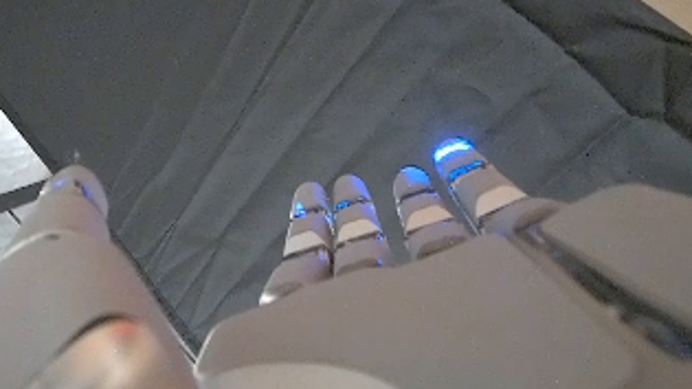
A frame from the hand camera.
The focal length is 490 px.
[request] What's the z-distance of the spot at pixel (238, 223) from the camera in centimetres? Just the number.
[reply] 86.6
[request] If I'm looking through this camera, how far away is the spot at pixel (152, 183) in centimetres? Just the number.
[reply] 89.9
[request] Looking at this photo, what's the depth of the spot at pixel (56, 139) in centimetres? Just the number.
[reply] 96.1
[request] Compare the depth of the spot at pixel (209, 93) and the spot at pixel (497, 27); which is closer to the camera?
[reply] spot at pixel (497, 27)
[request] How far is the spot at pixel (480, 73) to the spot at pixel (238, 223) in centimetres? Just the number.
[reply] 44.8
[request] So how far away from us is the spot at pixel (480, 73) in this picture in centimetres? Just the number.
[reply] 70.2
